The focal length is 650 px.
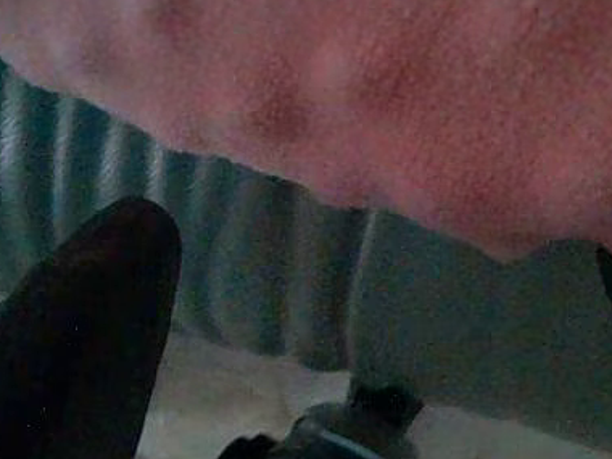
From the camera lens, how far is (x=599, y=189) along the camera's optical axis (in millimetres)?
63

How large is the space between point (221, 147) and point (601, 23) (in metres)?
0.051

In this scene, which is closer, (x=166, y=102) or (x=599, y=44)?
(x=599, y=44)

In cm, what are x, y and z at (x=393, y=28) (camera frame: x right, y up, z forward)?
(0.9, 2.0, 6.2)

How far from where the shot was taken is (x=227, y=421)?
62.7cm

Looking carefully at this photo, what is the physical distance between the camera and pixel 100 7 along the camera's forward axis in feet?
0.252

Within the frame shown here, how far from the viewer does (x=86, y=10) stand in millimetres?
78

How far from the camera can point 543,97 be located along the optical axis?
6.1cm

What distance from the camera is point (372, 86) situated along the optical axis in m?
0.066

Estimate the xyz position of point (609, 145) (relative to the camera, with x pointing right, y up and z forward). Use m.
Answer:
(0.029, 0.008, 0.060)

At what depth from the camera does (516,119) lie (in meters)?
0.063

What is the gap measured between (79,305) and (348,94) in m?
0.037

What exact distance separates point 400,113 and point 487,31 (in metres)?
0.013

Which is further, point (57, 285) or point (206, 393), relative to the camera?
point (206, 393)

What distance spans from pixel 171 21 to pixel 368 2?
0.079 feet

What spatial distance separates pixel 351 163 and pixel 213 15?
2.3 centimetres

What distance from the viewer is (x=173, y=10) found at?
7.2 cm

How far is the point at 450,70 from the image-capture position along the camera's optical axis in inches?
2.47

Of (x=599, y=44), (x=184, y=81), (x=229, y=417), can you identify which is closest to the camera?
(x=599, y=44)

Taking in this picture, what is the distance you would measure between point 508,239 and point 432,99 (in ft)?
0.064

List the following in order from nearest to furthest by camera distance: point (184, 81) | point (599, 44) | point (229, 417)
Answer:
point (599, 44) < point (184, 81) < point (229, 417)

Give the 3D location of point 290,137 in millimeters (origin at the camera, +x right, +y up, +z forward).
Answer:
(-2, 11, 78)
